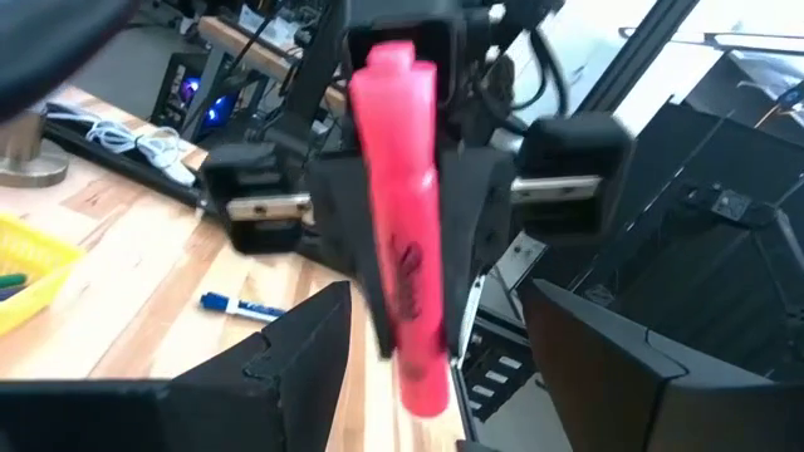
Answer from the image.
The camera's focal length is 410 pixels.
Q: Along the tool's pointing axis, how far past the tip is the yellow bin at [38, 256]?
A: ~222 mm
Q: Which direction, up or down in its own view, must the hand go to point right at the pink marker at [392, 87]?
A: up
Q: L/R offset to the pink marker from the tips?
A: left 13 mm
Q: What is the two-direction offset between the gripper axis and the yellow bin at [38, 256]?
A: left 328 mm, down 85 mm
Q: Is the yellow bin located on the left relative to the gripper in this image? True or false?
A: true
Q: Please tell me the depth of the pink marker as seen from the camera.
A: ~89 mm
